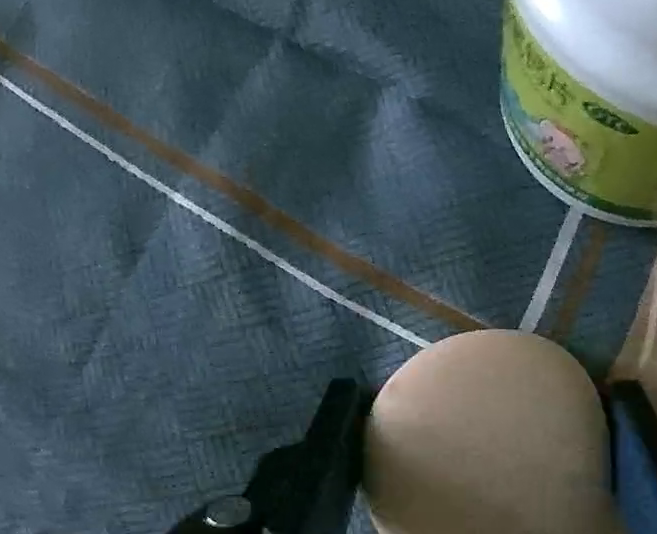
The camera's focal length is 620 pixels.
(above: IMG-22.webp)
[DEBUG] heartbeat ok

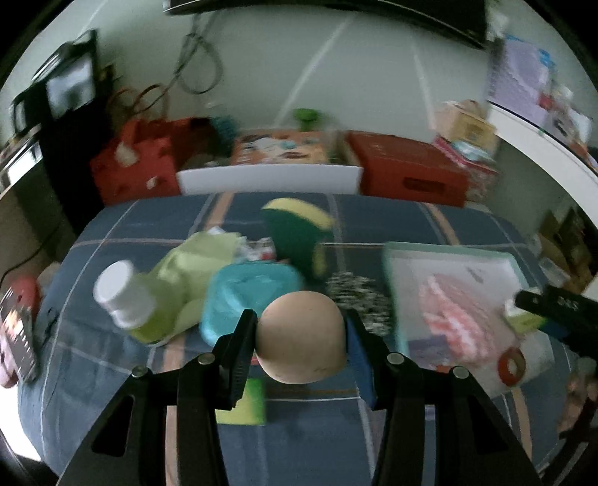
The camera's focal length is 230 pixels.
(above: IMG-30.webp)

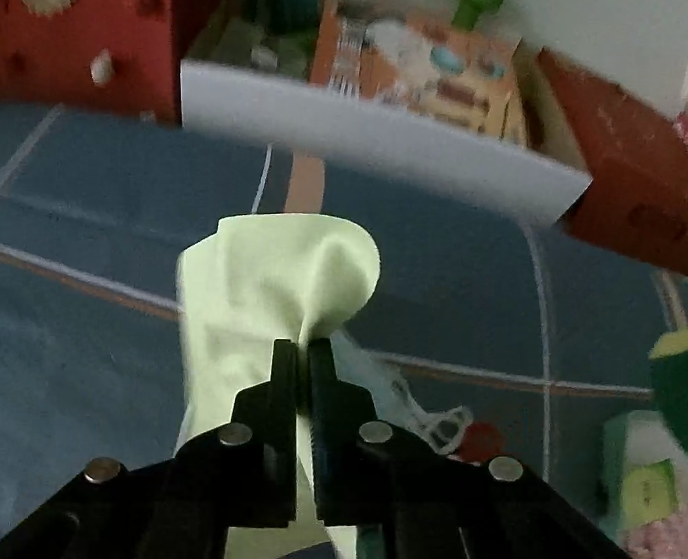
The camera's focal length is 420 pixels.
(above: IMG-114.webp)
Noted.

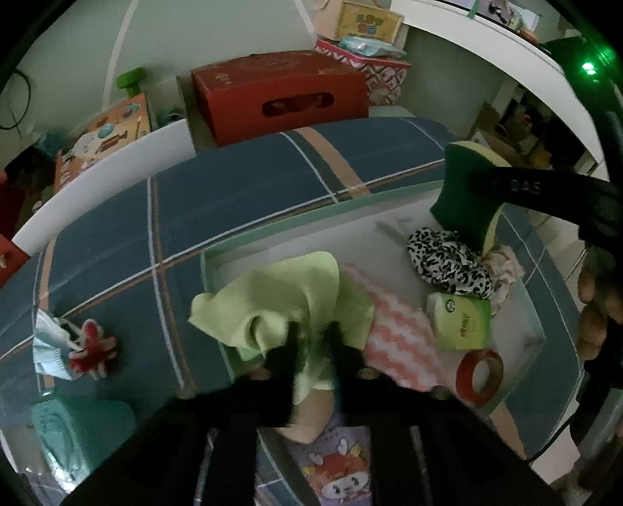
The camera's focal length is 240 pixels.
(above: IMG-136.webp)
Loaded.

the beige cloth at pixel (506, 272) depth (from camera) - 19.3 cm
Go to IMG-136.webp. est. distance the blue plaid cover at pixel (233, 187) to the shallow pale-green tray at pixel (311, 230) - 10.9 cm
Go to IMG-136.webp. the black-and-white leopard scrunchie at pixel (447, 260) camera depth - 17.4 cm
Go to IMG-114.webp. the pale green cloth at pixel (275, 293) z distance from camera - 12.5 cm
